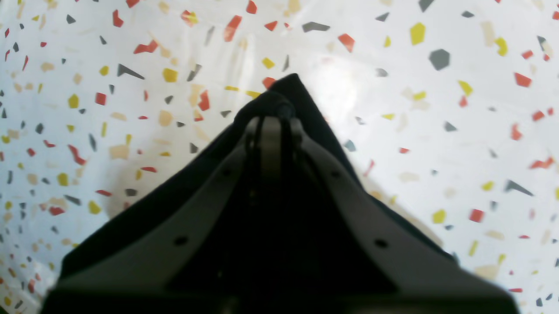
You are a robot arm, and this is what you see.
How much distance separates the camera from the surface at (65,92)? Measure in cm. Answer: 20.2 cm.
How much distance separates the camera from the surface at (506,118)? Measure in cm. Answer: 16.6 cm.
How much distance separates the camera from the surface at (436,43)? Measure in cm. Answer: 16.5 cm.
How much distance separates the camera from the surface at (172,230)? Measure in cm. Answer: 6.1 cm.
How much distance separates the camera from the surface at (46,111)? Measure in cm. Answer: 20.7 cm.
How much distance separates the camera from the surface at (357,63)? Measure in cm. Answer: 17.2 cm.
